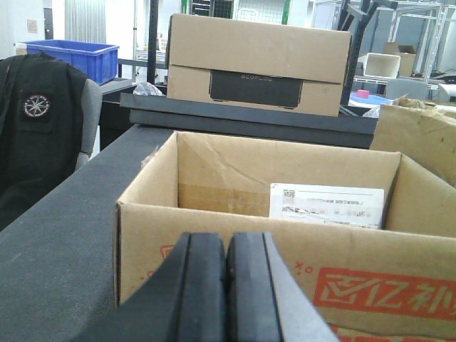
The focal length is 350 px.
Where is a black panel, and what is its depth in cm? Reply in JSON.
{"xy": [256, 90], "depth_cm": 93.6}
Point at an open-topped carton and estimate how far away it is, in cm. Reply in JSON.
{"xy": [142, 235], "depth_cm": 19.8}
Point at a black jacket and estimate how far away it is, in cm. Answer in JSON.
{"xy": [39, 127], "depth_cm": 102.4}
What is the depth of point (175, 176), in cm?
31.4
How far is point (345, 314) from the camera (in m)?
0.224
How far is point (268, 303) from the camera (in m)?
0.073
